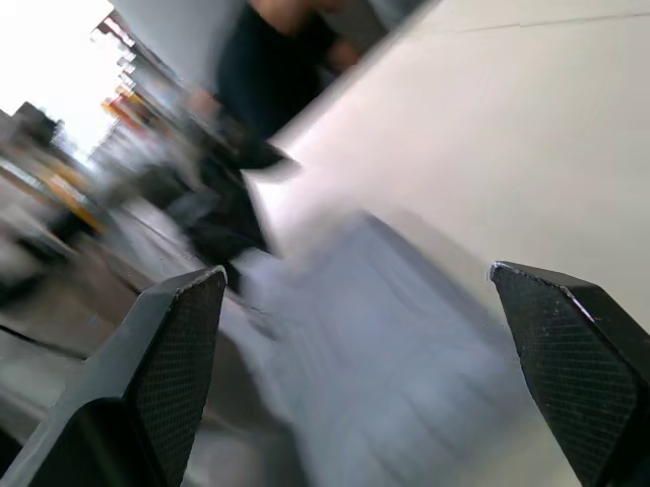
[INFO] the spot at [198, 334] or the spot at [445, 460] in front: the spot at [198, 334]
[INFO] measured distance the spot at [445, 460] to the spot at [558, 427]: 5.4 in
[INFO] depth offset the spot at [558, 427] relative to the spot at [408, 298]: -8.1 in
